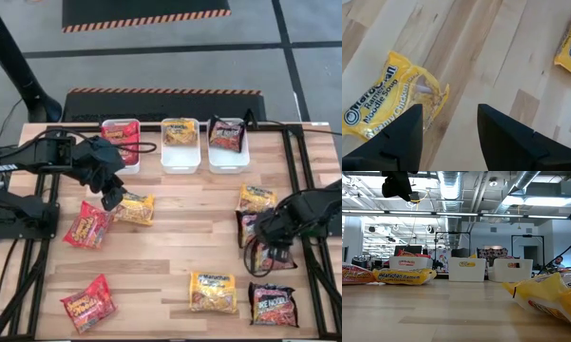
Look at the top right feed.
[request] For the yellow packet seen at (388, 98), what's the left/right correction for the gripper (millimeters)? Just the number. Use signs: + is left.
[reply] 66
[request] Please estimate how far the yellow packet seen at (388, 98) lies ahead of the gripper tips along its pointing axis. Measure in millimeters. Just the number.
[reply] 172
